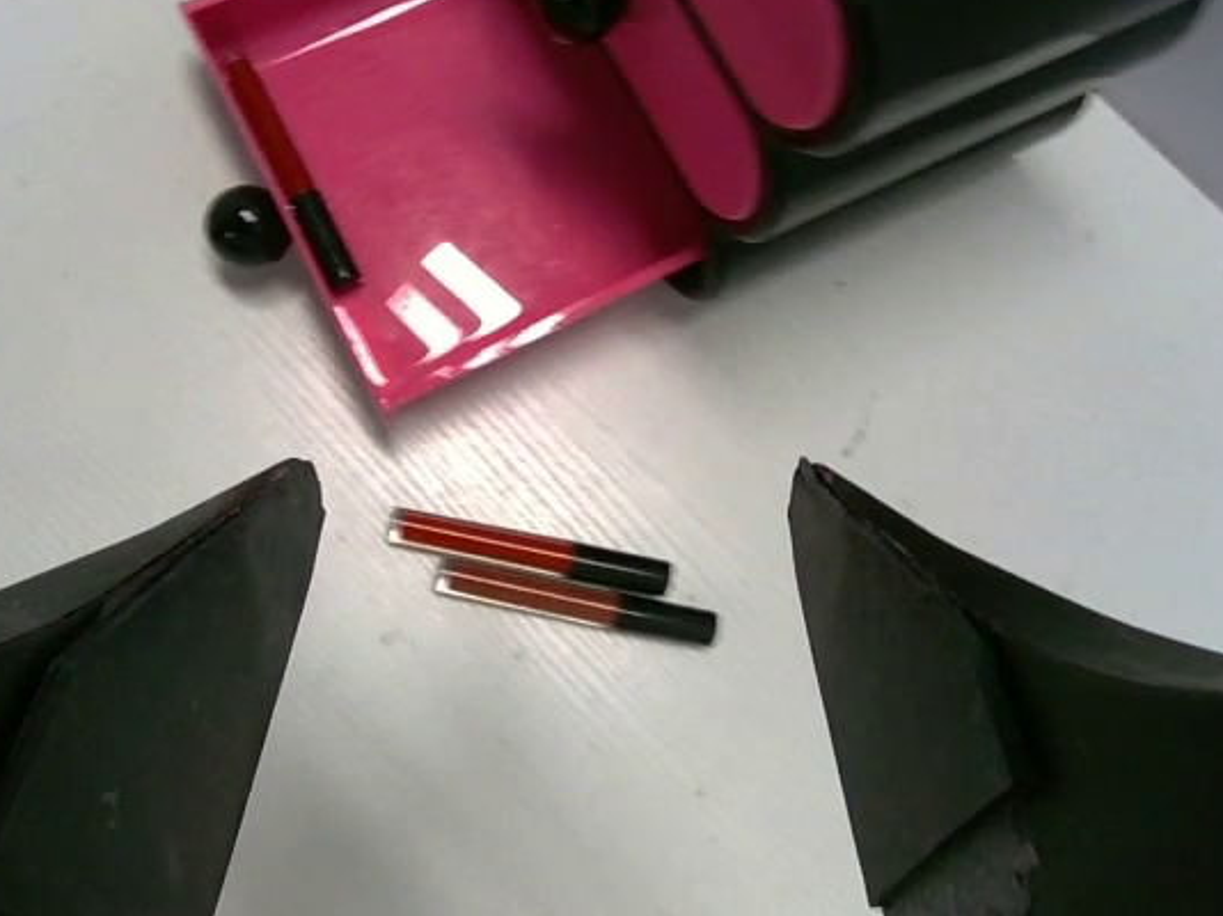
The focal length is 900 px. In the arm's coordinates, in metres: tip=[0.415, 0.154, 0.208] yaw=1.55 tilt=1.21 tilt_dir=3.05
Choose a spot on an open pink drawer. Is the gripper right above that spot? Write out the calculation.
Open pink drawer: at (523, 211)
Going straight down, the gripper lands at: (480, 585)
Offset right in the picture ≈ 0.010 m
Offset up in the picture ≈ 0.144 m
Picture right, in the arm's axes = (cos(yaw), sin(yaw)) = (cos(1.55), sin(1.55)) = (0.021, 1.000)
Picture up, in the arm's axes = (-sin(yaw), cos(yaw)) = (-1.000, 0.021)
Move = offset right × picture right + offset up × picture up = 0.010 × (0.021, 1.000) + 0.144 × (-1.000, 0.021) = (-0.144, 0.013) m
Goal = tip + move = (0.415, 0.154) + (-0.144, 0.013) = (0.271, 0.167) m
Length of the move = √((-0.144)² + 0.013²) = 0.145 m
Lined up (within 0.02 m)? 0.145 ≥ 0.02, so no
